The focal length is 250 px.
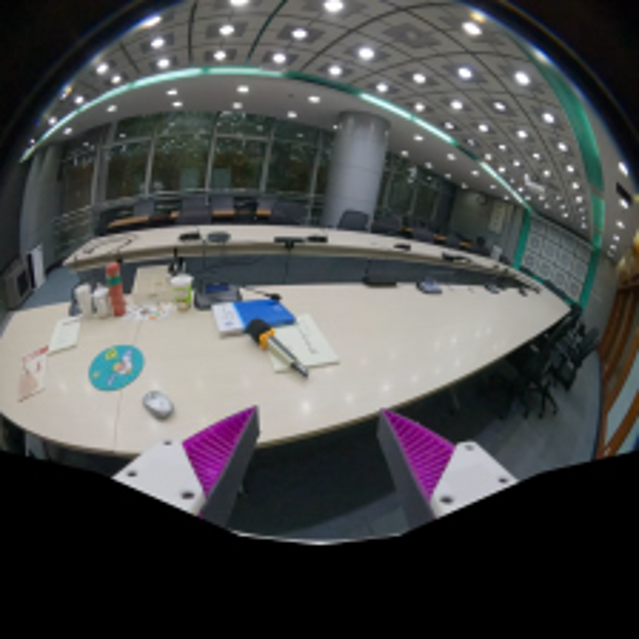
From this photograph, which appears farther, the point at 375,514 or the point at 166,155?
the point at 166,155

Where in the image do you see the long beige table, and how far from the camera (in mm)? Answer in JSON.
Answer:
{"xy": [429, 329], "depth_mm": 1131}

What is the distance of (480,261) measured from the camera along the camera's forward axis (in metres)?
3.970

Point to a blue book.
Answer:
[263,312]

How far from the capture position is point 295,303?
44.66 inches

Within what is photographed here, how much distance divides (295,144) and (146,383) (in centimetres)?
603.4

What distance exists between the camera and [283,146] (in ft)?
15.534

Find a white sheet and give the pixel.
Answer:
(64,332)

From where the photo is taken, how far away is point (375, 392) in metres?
0.710

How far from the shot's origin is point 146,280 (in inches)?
36.56

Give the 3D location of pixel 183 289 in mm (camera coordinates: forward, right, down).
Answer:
(862, -526, -113)

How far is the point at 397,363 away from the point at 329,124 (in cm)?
574.5

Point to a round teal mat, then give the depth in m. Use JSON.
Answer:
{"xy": [115, 366], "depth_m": 0.565}

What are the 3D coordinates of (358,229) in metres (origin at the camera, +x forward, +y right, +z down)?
(3.833, 0.615, -1.440)

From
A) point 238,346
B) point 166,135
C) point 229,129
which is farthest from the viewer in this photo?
point 229,129

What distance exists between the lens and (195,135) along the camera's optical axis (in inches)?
142.78

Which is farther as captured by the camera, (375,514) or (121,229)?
(121,229)

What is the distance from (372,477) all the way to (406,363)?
85.5 centimetres

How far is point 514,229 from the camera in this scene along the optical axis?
614.7cm

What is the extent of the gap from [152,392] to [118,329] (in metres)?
0.431

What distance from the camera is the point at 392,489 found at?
45.69 inches
